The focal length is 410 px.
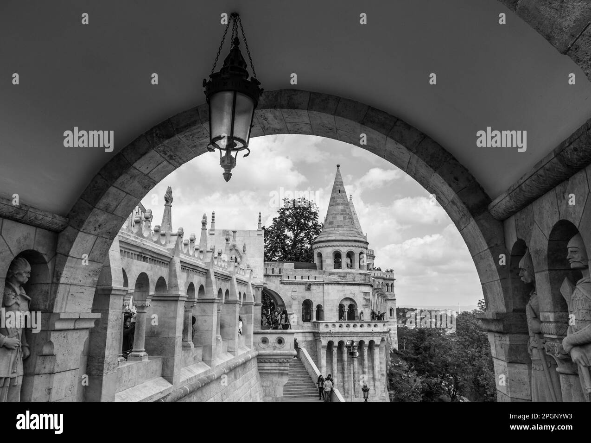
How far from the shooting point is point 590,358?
272 cm

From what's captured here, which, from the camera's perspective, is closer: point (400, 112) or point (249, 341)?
point (400, 112)

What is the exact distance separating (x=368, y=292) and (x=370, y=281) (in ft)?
3.45

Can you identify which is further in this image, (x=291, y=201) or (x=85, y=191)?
(x=291, y=201)

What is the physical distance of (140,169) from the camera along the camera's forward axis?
179 inches

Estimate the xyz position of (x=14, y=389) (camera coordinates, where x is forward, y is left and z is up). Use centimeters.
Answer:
(381, 262, -156)

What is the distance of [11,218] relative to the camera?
3719mm

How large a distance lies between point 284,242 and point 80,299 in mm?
38152

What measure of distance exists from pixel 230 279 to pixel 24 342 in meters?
13.4

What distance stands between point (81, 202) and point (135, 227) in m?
4.88

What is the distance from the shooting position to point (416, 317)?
6931 cm

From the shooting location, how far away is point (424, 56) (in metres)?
3.49

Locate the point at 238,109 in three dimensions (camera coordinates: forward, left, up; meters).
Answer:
(2.99, 0.41, 0.82)

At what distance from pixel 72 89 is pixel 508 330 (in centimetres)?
454

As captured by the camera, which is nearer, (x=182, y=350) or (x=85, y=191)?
(x=85, y=191)

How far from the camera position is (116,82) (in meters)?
3.84

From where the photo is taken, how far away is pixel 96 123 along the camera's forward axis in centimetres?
414

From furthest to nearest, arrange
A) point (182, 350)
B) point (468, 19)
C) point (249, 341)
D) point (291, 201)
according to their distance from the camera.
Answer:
point (291, 201) > point (249, 341) > point (182, 350) > point (468, 19)

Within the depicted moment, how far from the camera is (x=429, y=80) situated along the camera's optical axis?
12.1 feet

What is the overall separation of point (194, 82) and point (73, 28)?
112 cm

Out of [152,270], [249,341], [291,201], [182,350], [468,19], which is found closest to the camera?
[468,19]

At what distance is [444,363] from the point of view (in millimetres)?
32940

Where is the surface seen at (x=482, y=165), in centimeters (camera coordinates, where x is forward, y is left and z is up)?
(402, -182, 55)
